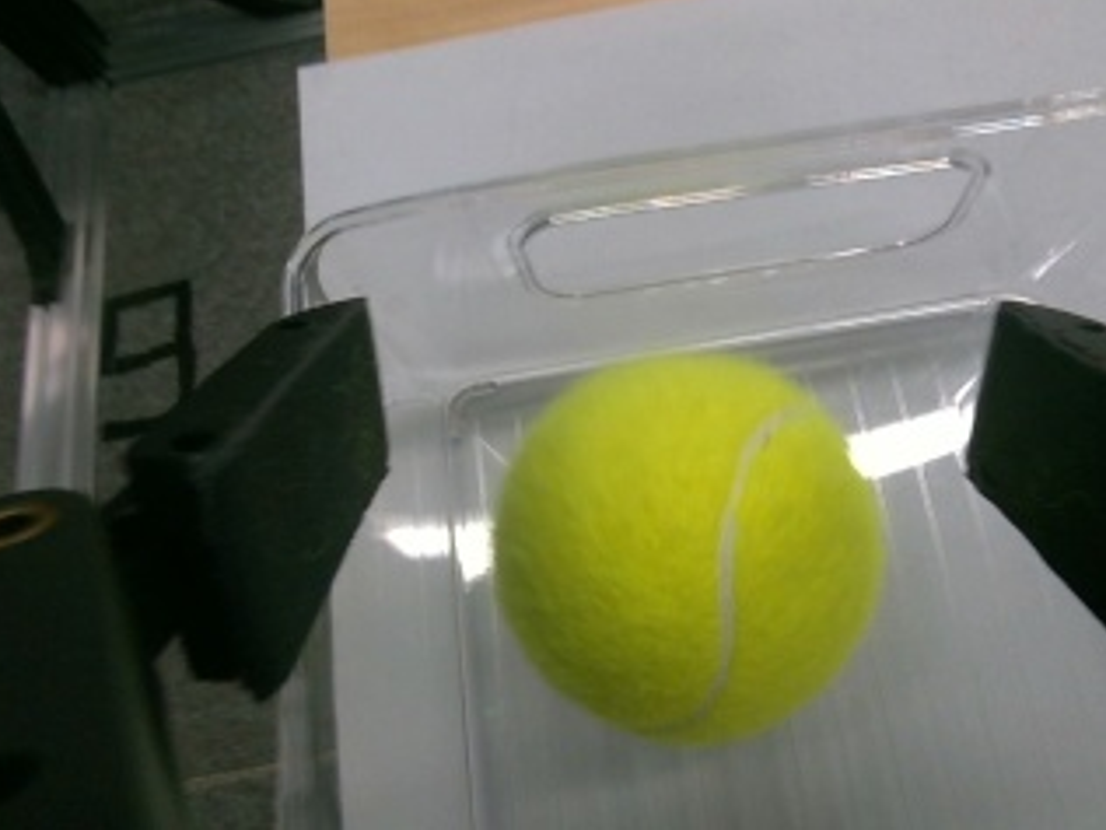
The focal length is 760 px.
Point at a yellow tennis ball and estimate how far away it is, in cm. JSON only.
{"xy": [687, 548], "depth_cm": 11.2}
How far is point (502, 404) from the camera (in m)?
0.195
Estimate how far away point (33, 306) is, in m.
0.979
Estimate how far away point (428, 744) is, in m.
0.168
